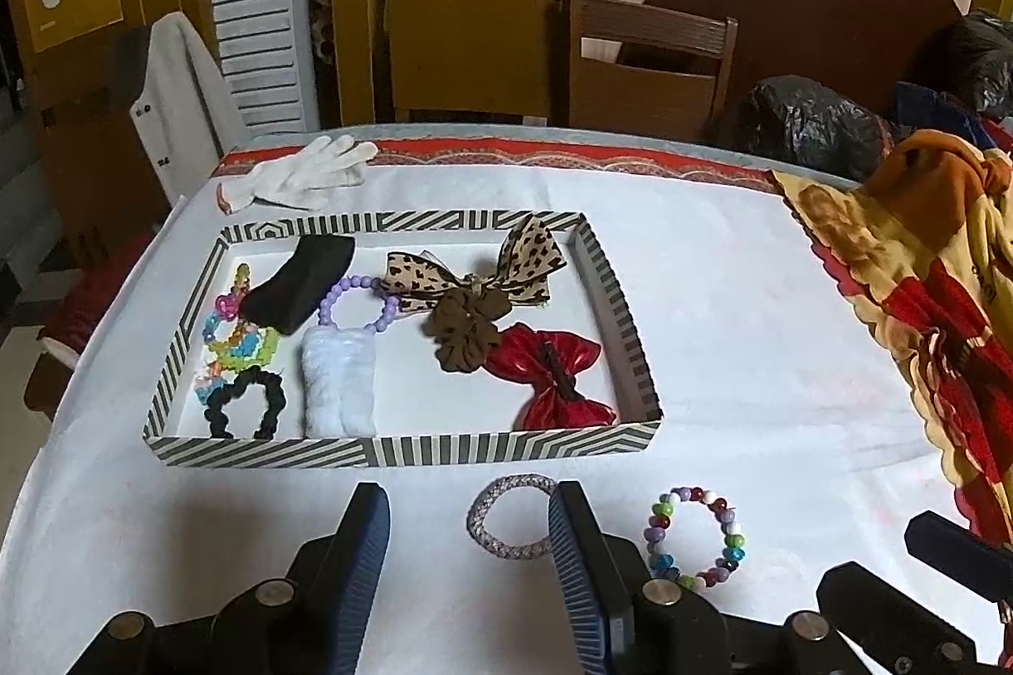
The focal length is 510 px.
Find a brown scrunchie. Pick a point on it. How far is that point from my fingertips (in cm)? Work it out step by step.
Where the fingertips would meet: at (471, 498), depth ≈ 13.1 cm
Brown scrunchie: at (463, 319), depth ≈ 36.6 cm
Ahead = object depth − fingertip depth = 36.6 − 13.1 = 23.5 cm
Right of the fingertips ≈ -0.6 cm
Down from the fingertips ≈ -6.8 cm
Straight-line distance = √(ahead² + right² + down²) = √(23.5² + (-0.6)² + (-6.8)²) = 24.5 cm
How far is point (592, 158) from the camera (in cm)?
59.4
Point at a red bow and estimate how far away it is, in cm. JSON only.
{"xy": [542, 360], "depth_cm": 35.2}
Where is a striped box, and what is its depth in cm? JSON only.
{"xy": [629, 435], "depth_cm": 30.2}
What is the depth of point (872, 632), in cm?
8.9
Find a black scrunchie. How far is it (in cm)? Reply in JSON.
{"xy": [255, 375], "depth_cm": 33.7}
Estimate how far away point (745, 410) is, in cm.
34.9
